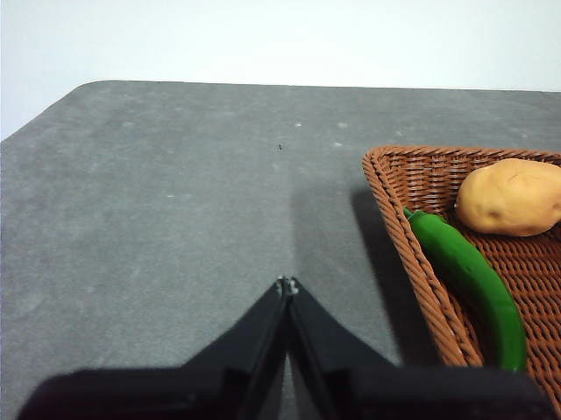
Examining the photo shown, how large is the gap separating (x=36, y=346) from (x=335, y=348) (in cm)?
23.8

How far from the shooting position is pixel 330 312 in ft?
0.92

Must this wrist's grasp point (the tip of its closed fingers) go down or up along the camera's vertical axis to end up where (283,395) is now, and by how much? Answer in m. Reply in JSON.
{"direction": "down", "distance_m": 0.079}

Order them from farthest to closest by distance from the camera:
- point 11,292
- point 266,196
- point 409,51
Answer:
1. point 409,51
2. point 266,196
3. point 11,292

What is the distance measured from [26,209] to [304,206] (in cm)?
25.9

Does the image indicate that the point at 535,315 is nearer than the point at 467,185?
Yes

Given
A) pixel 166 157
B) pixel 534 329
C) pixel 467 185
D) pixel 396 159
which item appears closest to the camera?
pixel 534 329

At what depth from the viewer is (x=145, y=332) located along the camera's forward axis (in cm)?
26.0

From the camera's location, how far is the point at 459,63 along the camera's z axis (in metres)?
0.74

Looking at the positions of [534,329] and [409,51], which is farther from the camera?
[409,51]

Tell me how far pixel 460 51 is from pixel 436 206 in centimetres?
48.2

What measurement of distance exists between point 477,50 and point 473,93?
7.5 cm

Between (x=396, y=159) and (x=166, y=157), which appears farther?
(x=166, y=157)

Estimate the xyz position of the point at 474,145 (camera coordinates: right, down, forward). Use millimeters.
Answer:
(253, -88, 540)

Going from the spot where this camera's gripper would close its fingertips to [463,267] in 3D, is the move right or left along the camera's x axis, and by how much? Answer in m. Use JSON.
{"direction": "right", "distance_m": 0.118}

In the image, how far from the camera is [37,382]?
0.743 ft

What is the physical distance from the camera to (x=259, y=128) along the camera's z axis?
56.2 centimetres

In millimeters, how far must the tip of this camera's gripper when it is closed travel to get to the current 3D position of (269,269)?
184

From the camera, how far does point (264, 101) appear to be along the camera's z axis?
0.66m

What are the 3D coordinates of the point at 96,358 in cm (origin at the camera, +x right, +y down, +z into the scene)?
(-11.5, 9.0, 24.2)

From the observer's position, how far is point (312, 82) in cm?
74.4

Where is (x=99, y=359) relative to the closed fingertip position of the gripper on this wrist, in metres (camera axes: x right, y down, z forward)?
(-0.113, 0.063, 0.109)

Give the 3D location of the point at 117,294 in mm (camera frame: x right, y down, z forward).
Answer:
(-122, 60, 286)

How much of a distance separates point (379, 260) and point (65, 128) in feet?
1.47

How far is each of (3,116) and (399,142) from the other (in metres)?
0.71

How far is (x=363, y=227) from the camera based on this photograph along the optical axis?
368 millimetres

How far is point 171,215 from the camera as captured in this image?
0.37m
